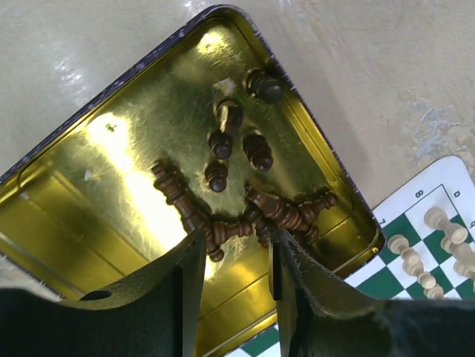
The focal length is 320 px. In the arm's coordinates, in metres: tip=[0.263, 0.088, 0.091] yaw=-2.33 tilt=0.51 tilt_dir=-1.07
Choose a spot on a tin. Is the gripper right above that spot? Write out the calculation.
Tin: at (50, 216)
Going straight down, the gripper lands at: (228, 180)
Gap right in the image: about -0.116 m
Gap up in the image: about -0.019 m
Image right, in the arm's axes = (cos(yaw), sin(yaw)) = (cos(-2.33), sin(-2.33)) = (-0.688, -0.725)
Image up, in the arm's axes = (-sin(yaw), cos(yaw)) = (0.725, -0.688)
Move = gap right * image right + gap up * image up = -0.116 * (-0.688, -0.725) + (-0.019) * (0.725, -0.688) = (0.066, 0.097) m
Goal = tip + move = (0.263, 0.088) + (0.066, 0.097) = (0.329, 0.185) m
Distance to move = sqrt(0.066^2 + 0.097^2) = 0.117 m
Lined up (within 0.02 m)? 0.117 >= 0.02, so no
